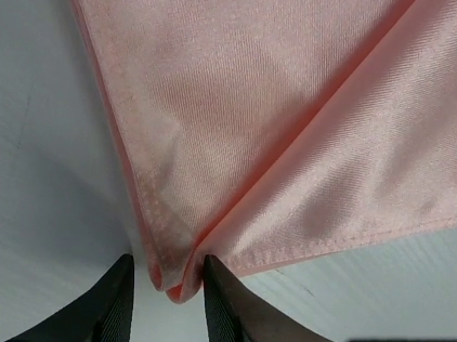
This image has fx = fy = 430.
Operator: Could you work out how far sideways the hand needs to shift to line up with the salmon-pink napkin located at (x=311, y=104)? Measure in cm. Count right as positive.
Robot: 4.4
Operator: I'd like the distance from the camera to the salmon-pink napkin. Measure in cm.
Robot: 12.7
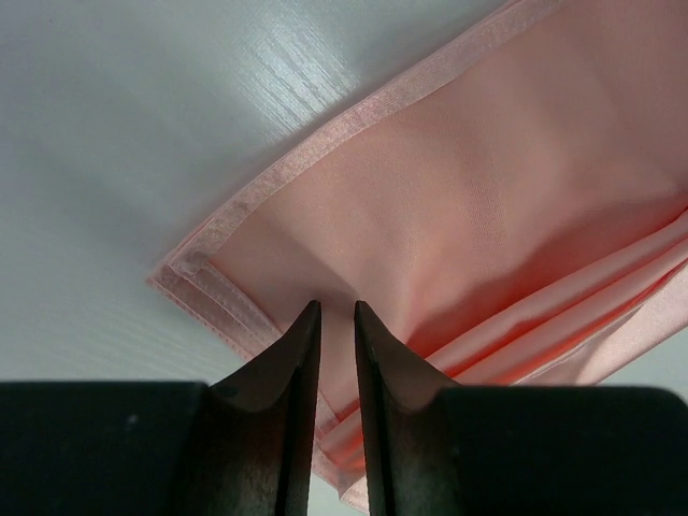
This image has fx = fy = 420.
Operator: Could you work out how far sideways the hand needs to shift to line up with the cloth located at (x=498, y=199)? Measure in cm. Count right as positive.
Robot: 5.8
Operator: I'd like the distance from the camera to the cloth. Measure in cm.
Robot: 14.9
